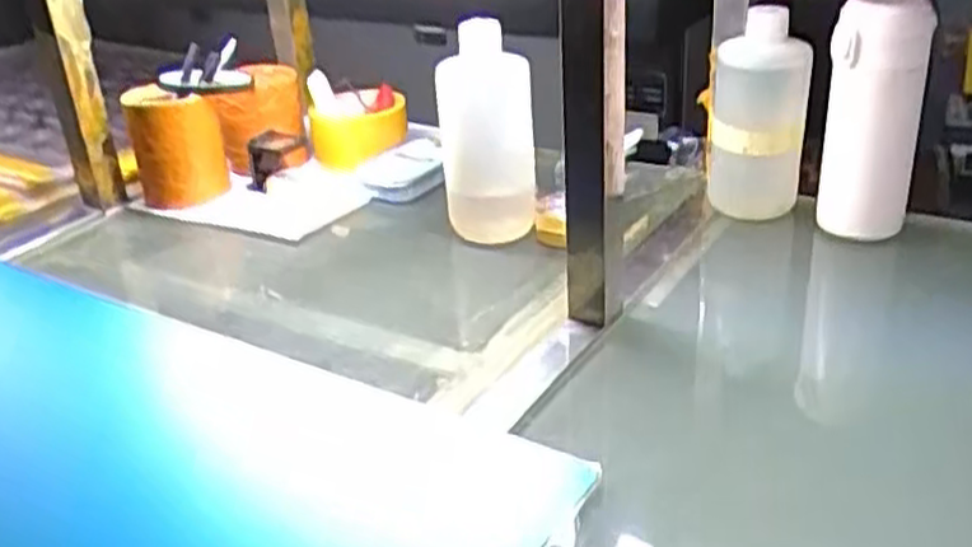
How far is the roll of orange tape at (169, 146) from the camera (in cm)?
90.3
